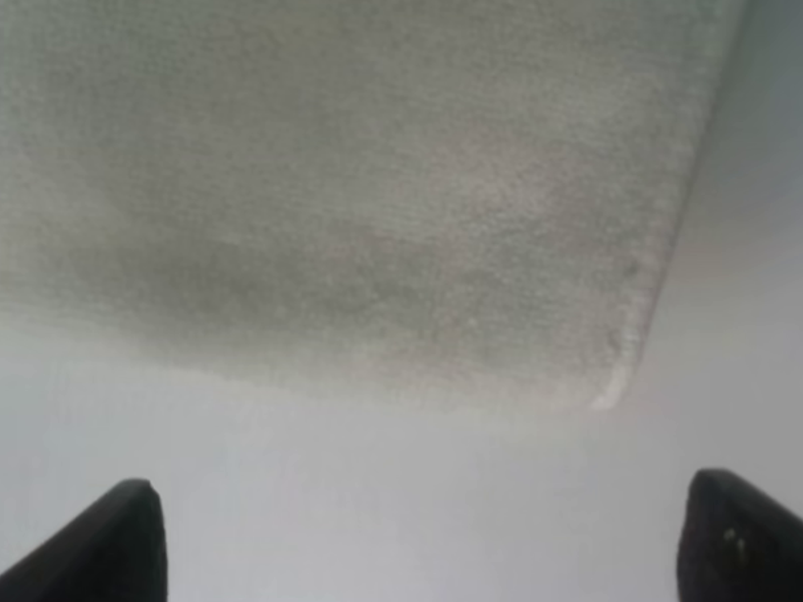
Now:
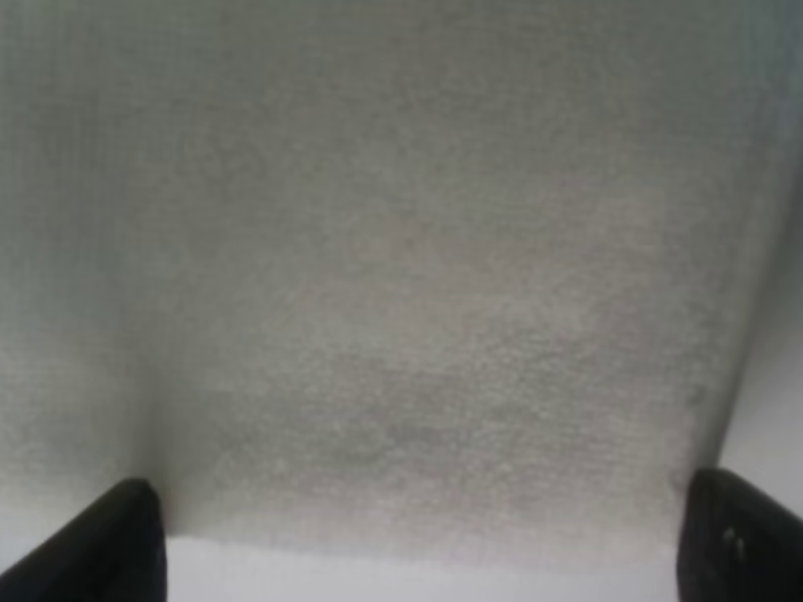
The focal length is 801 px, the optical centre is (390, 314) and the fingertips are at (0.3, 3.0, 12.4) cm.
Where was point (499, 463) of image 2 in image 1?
[467, 319]
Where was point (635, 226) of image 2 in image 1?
[587, 123]
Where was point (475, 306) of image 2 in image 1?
[451, 185]
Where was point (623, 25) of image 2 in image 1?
out of view
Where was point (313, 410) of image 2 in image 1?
[309, 265]
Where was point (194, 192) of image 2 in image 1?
[216, 66]
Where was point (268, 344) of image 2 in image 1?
[273, 205]
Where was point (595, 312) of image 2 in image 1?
[552, 195]
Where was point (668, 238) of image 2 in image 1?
[614, 135]
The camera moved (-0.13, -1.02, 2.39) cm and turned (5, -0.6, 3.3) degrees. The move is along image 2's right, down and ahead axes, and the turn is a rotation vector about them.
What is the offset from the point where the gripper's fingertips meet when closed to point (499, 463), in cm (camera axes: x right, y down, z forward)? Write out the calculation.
Same point in image 1: (467, 319)
Lens distortion: small
Without the rotation = (467, 319) rotated by (-5, 0.6, -3.3) degrees = (478, 384)
Parallax in y = 384 − 463 = -79 px
Pixels from centre = 384 − 314 = 70 px
Depth = (focal length × move down − pixels from centre × move ahead) / parallax = (801 × (-1.02) − 70 × 2.39) / (-79) = (-817.02 − 167.3) / (-79) = -984.32 / (-79) = 12.5 cm
Right of the camera = (x − centre x) × depth / focal length = (499 − 390) × 12.5 / 801 = 1.7 cm
Down from the camera = (y − centre y) × depth / focal length = (463 − 314) × 12.5 / 801 = 2.3 cm
From the fingertips = (right, down, depth) − fingertips = (1.7, 2.3, 12.5) − (0.3, 3.0, 12.4) = (1.4, -0.7, 0.1) cm
Between the fingers? yes
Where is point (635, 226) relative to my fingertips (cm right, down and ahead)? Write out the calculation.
Same point in image 1: (587, 123)
Lens distortion: small
Without the rotation = (587, 123) rotated by (-5, 0.6, -3.3) degrees = (583, 184)
Parallax in x = 583 − 635 = -52 px
Pixels from centre = 583 − 390 = 193 px
Depth = (focal length × move right − pixels from centre × move ahead) / parallax = (801 × (-0.13) − 193 × 2.39) / (-52) = (-104.13 − 461.27) / (-52) = -565.4 / (-52) = 10.9 cm
Right of the camera = (x − centre x) × depth / focal length = (635 − 390) × 10.9 / 801 = 3.3 cm
Down from the camera = (y − centre y) × depth / focal length = (226 − 314) × 10.9 / 801 = -1.2 cm
From the fingertips = (right, down, depth) − fingertips = (3.3, -1.2, 10.9) − (0.3, 3.0, 12.4) = (3.0, -4.2, -1.5) cm
Between the fingers? no
